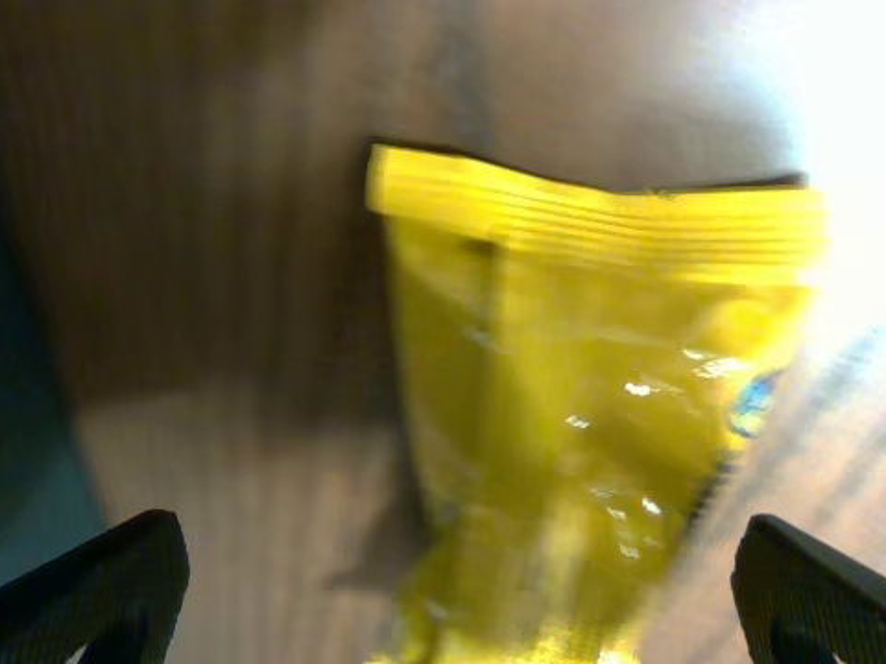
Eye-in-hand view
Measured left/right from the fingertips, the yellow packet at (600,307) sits 2 cm right.
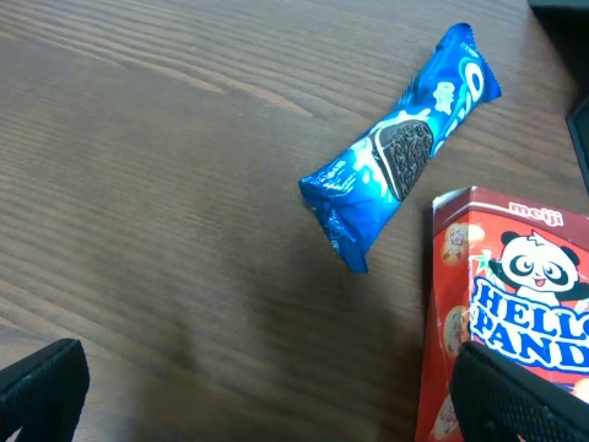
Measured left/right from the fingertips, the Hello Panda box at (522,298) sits 10 cm right.
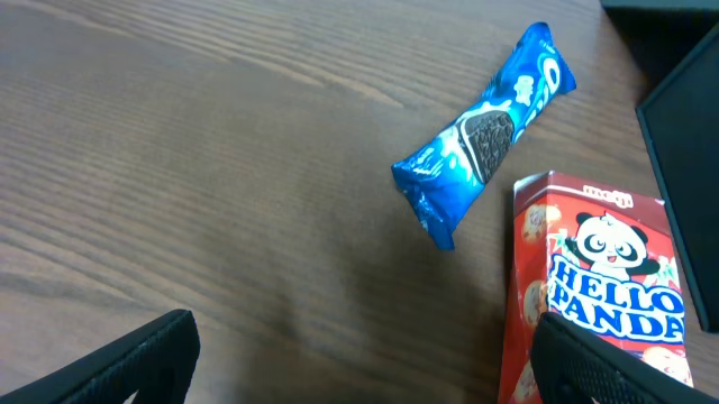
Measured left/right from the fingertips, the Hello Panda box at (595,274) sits 10 cm right.
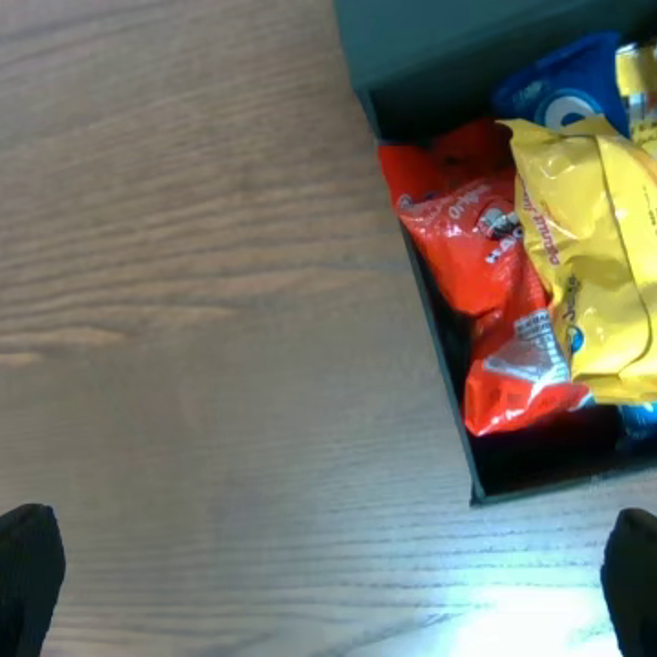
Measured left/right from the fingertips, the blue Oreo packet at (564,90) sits 10 cm right.
